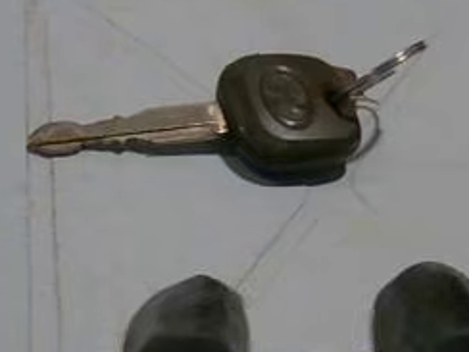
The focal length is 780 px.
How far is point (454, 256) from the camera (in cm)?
17.7
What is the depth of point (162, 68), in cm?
19.7
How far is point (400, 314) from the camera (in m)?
0.10
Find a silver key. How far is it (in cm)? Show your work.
Position in the image: (185, 125)
Endpoints: (27, 143), (226, 122)
Apparent span = √((226 - 27)² + (143 - 122)²) = 200 px
Actual span ≈ 4.5 cm
Depth = focal length · actual span / apparent span = 780 · 4.5 / 200 = 17.6 cm
